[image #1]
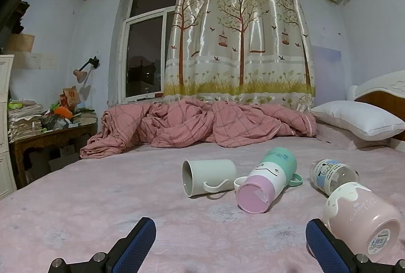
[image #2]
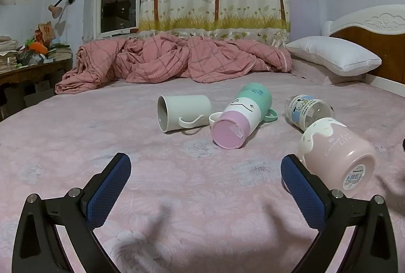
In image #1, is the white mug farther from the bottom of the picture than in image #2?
no
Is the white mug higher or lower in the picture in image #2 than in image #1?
higher
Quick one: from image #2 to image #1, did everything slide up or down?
down
